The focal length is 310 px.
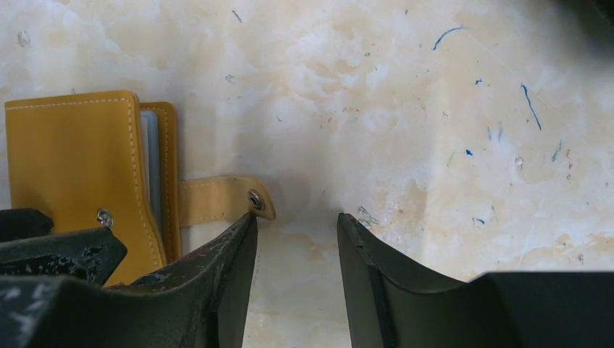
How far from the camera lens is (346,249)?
12.2cm

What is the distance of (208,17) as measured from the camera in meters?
0.154

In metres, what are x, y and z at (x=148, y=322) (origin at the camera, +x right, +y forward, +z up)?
(-0.025, 0.049, -0.023)

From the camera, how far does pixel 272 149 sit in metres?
0.153

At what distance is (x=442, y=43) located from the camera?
155 mm

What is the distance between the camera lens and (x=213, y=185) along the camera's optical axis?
6.01 inches

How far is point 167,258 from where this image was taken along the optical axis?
0.147 meters

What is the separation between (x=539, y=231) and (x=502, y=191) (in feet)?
0.090

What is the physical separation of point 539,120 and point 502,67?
0.107ft

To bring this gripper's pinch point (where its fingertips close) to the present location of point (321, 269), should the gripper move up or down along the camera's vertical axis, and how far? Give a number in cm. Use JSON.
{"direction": "down", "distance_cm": 2.5}

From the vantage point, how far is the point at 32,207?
14.2 centimetres

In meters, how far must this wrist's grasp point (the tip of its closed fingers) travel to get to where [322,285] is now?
0.035

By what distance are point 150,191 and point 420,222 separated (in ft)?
0.424

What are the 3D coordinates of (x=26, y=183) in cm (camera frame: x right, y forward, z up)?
(-12.9, 14.2, -0.4)

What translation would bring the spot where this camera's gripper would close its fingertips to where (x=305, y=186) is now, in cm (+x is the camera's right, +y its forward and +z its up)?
(0.3, 0.5, 1.5)

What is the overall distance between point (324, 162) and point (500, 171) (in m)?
0.088

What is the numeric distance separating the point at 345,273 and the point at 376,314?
5.1cm

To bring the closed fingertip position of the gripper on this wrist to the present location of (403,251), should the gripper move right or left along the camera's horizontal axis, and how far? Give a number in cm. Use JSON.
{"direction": "right", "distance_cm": 5.1}

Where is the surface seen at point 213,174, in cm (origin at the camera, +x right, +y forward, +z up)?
(-4.6, 15.3, 0.1)

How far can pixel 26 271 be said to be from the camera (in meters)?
0.079

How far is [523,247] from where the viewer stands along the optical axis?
0.154 m

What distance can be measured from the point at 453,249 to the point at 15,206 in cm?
21.0
